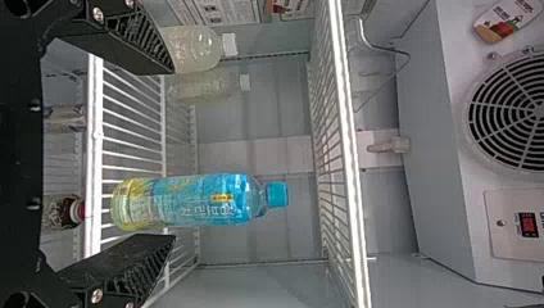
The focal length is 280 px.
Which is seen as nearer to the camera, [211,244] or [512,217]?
[512,217]

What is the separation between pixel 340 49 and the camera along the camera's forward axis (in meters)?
0.31

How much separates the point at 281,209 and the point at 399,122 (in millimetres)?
333

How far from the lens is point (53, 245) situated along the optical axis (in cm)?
57.0

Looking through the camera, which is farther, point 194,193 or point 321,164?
point 321,164

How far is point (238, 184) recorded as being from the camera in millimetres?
322

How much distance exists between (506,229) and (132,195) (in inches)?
19.79

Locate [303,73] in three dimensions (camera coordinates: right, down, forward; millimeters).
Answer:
(64, -188, 664)

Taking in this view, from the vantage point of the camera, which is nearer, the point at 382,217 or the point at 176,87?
the point at 176,87

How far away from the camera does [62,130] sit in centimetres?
51.8

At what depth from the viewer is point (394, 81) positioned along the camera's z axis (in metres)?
0.65

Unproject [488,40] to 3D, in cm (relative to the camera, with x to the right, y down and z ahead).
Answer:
(31.2, -16.6, 40.7)

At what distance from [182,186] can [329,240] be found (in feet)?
1.15

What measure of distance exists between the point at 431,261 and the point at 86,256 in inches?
22.18

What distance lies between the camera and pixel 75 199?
0.51 m

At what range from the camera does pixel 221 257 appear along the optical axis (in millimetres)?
624

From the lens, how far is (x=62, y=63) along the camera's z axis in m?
0.61

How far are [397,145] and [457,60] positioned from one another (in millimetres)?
195

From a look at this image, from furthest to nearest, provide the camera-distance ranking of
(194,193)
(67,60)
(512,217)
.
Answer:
(67,60)
(512,217)
(194,193)

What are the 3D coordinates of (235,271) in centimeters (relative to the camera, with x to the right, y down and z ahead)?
(-8.2, 23.9, 55.9)

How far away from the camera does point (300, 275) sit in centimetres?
50.9

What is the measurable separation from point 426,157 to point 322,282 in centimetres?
29.6

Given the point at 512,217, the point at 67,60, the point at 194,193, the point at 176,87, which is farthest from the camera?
the point at 67,60
